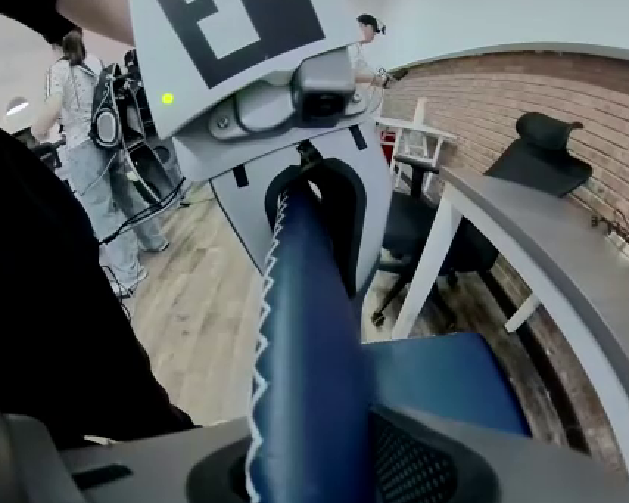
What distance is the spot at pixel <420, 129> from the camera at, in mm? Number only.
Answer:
1474
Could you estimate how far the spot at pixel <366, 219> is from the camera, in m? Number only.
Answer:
0.140
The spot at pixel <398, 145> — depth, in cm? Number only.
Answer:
156.0
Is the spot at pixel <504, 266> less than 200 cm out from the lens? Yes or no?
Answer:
Yes.
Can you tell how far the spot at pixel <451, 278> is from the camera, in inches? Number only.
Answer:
46.7
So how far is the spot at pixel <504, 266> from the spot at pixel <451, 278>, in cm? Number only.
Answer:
33.4
